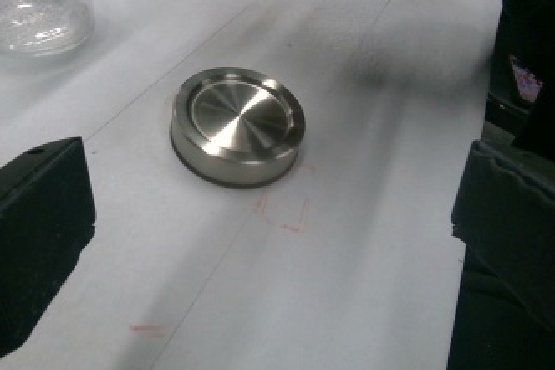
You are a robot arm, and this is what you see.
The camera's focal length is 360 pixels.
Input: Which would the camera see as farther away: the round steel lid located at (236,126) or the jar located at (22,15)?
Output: jar
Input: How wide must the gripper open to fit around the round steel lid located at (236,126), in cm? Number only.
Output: 6.7
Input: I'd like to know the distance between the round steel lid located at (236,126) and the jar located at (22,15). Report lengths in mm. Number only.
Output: 160
